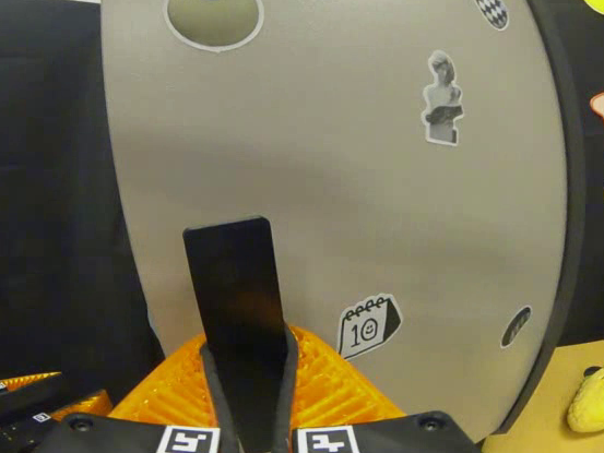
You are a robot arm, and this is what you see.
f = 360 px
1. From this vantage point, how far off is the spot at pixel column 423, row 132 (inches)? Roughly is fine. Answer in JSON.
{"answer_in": 7}
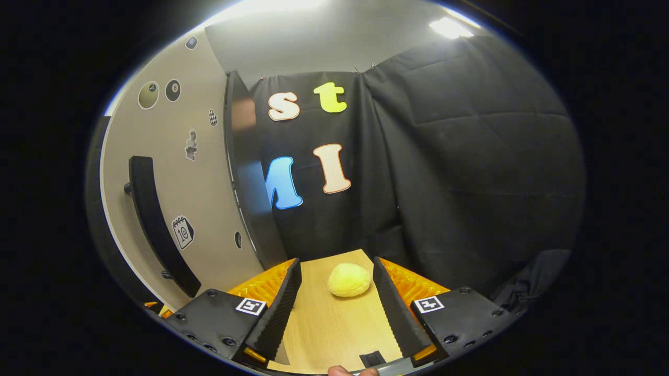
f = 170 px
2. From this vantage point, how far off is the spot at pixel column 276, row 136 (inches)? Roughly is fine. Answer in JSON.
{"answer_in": 32}
